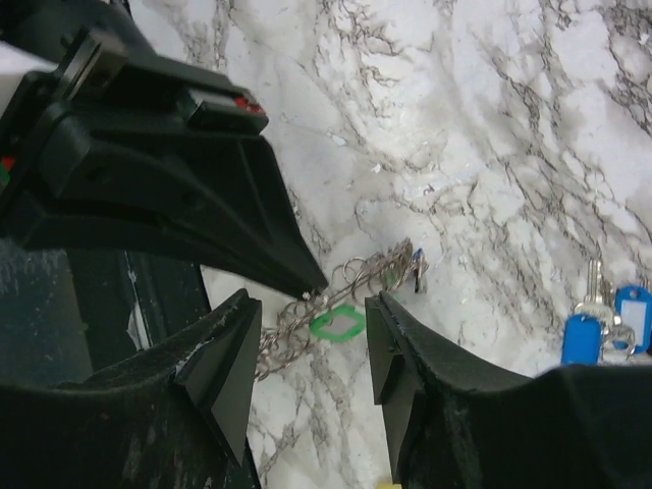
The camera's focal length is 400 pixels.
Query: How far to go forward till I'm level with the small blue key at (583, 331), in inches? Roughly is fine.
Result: 2
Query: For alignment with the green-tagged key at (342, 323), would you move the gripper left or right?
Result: right
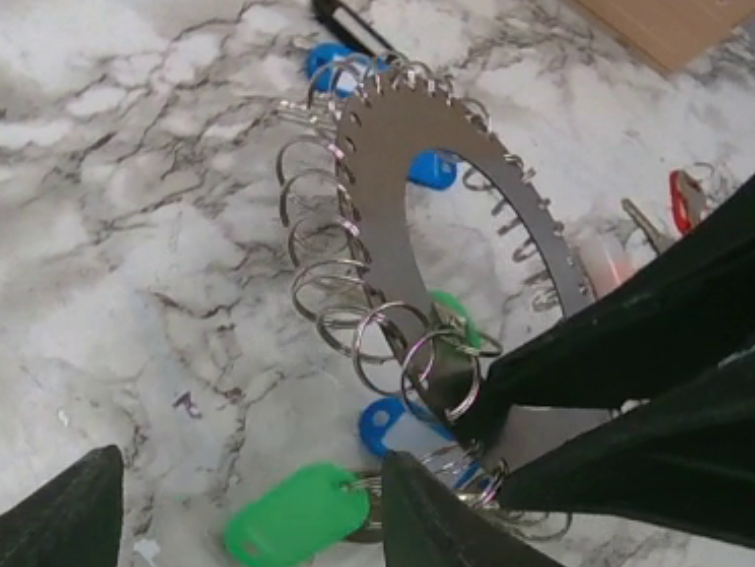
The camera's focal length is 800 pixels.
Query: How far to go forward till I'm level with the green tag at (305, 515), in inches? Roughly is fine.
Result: 1
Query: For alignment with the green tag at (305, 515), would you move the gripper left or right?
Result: right
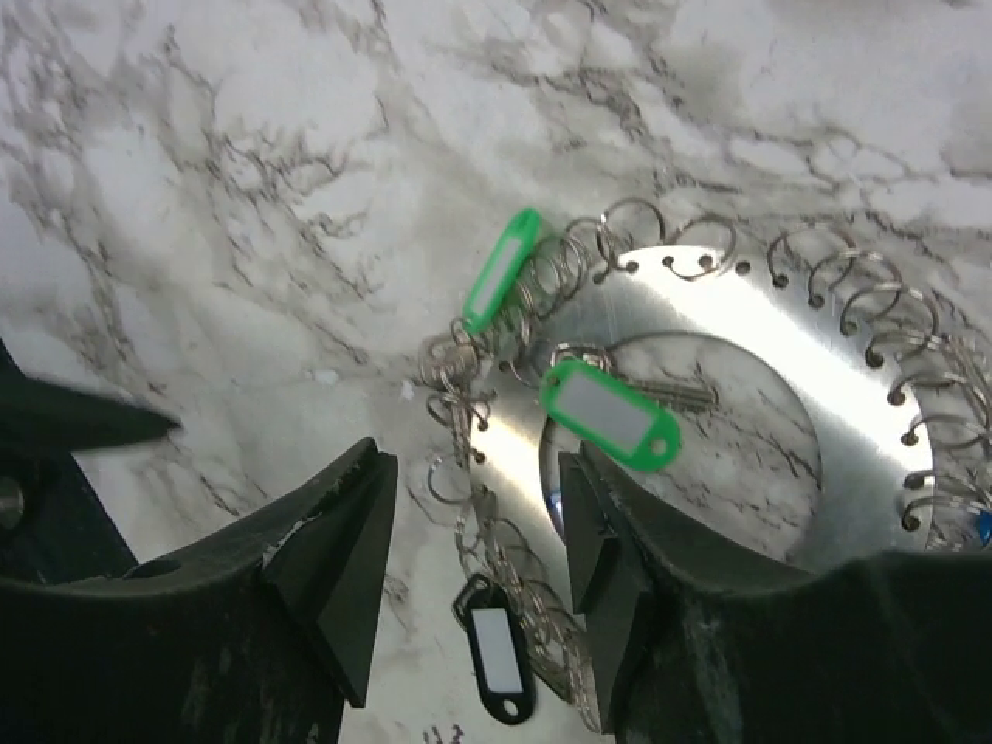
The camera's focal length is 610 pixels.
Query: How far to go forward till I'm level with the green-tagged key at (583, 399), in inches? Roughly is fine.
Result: 2
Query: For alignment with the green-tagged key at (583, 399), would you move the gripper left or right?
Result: right
